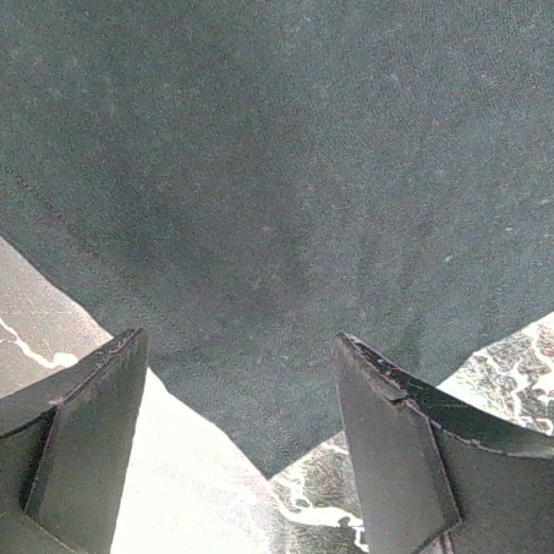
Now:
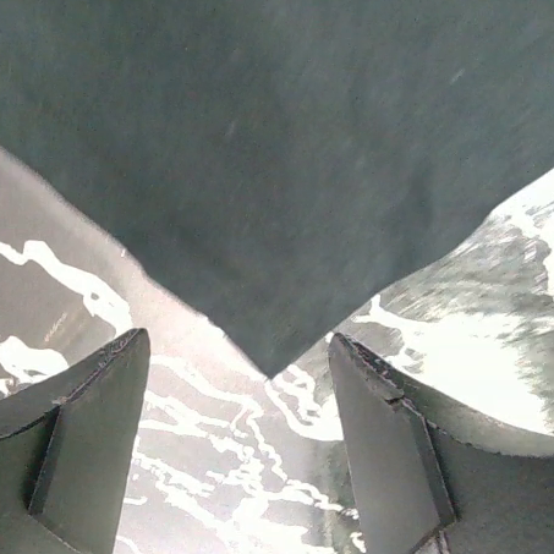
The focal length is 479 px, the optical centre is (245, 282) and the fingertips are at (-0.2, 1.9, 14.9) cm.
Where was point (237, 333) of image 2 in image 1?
[241, 438]
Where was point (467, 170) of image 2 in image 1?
[452, 326]
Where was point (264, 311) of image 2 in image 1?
[268, 421]
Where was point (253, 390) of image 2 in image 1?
[250, 483]
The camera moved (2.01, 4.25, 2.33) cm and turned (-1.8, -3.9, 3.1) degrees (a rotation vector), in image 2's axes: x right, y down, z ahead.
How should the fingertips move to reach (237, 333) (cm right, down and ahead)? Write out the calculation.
In image 1: (241, 438)
Lens distortion: small
With the camera's turn undone = (241, 438) rotated by (1.8, 3.9, -3.1) degrees = (281, 421)
Parallax in y = 421 - 333 = 88 px
Pixels from centre = 421 - 282 = 139 px
Depth = (focal length * move down - pixels from centre * move ahead) / parallax = (479 * 4.25 - 139 * 2.33) / 88 = (2035.75 - 323.87) / 88 = 1711.88 / 88 = 19.5 cm
Right of the camera = (x - centre x) * depth / focal length = (237 - 245) * 19.5 / 479 = -0.3 cm
Down from the camera = (y - centre y) * depth / focal length = (333 - 282) * 19.5 / 479 = 2.1 cm
From the fingertips = (right, down, depth) - fingertips = (-0.3, 2.1, 19.5) - (-0.2, 1.9, 14.9) = (-0.1, 0.2, 4.6) cm
Between the fingers? no
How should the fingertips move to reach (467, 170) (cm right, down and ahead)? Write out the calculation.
In image 1: (452, 326)
Lens distortion: small
With the camera's turn undone = (452, 326) rotated by (1.8, 3.9, -3.1) degrees = (493, 300)
Parallax in y = 300 - 170 = 130 px
Pixels from centre = 300 - 282 = 18 px
Depth = (focal length * move down - pixels from centre * move ahead) / parallax = (479 * 4.25 - 18 * 2.33) / 130 = (2035.75 - 41.94) / 130 = 1993.81 / 130 = 15.3 cm
Right of the camera = (x - centre x) * depth / focal length = (467 - 245) * 15.3 / 479 = 7.1 cm
Down from the camera = (y - centre y) * depth / focal length = (170 - 282) * 15.3 / 479 = -3.6 cm
From the fingertips = (right, down, depth) - fingertips = (7.1, -3.6, 15.3) - (-0.2, 1.9, 14.9) = (7.3, -5.5, 0.4) cm
Between the fingers? no
